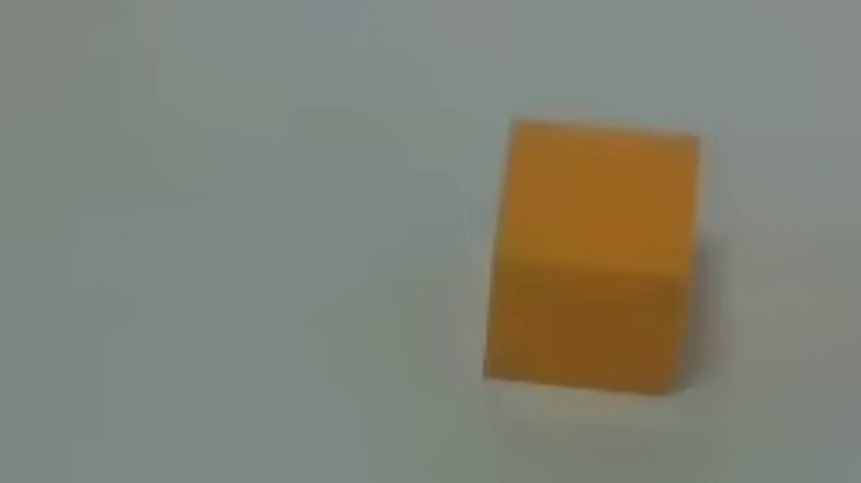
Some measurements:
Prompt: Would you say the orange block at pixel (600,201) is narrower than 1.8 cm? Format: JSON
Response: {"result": false}

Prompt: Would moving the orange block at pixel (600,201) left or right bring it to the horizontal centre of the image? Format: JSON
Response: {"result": "left"}

